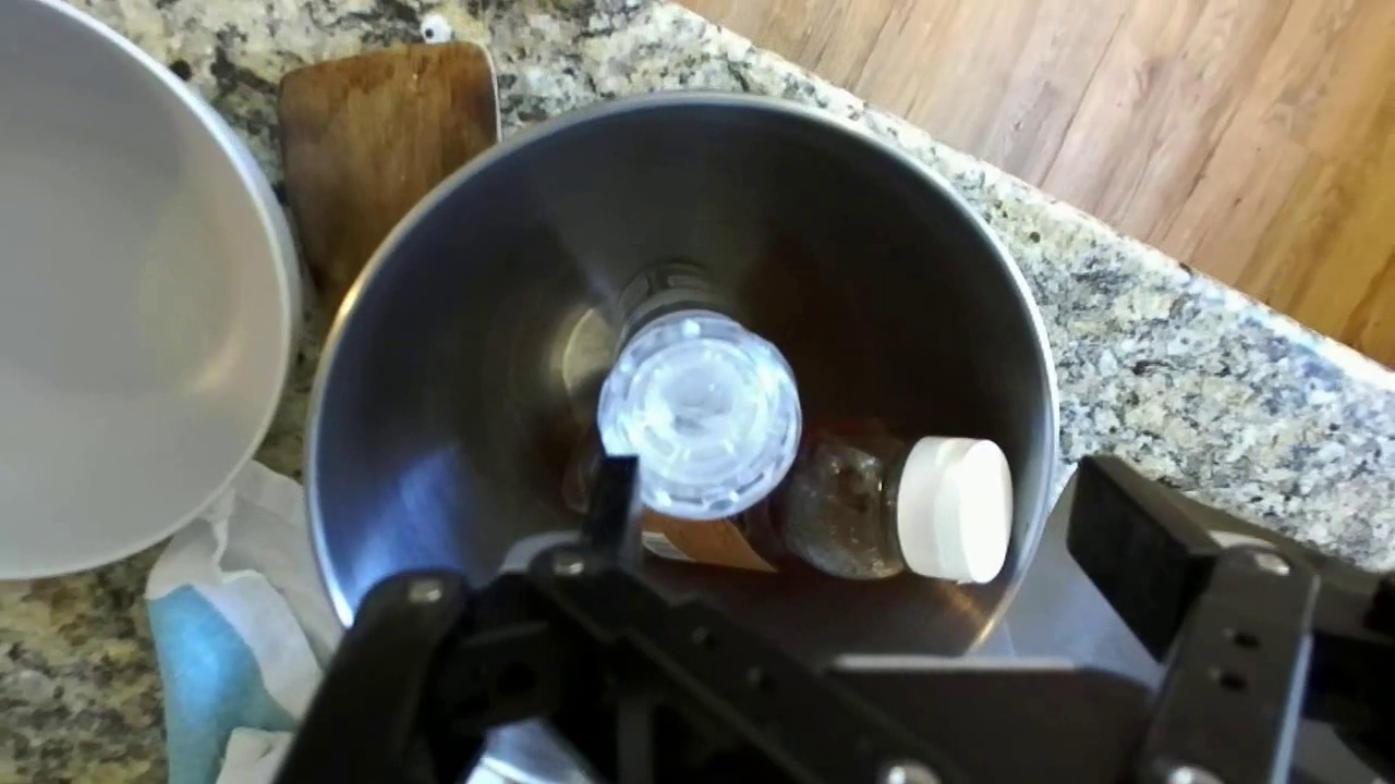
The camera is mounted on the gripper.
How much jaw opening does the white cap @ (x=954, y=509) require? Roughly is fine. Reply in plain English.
A grasp on the white cap @ (x=954, y=509) requires a jaw opening of about 3 cm.

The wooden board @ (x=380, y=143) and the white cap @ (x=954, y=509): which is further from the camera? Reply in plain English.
Of the wooden board @ (x=380, y=143) and the white cap @ (x=954, y=509), the camera is farther from the wooden board.

